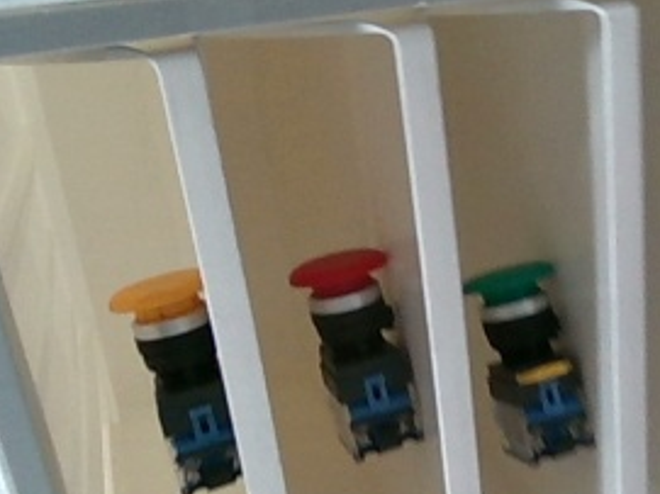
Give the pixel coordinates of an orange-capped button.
column 169, row 366
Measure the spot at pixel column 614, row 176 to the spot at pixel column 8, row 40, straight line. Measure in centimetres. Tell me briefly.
roughly 18.1 centimetres
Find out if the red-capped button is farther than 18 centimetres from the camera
yes
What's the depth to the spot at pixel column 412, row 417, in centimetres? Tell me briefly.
That's 36.7 centimetres.
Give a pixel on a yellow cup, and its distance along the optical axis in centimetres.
I can't answer that: there isn't a yellow cup in the photo.
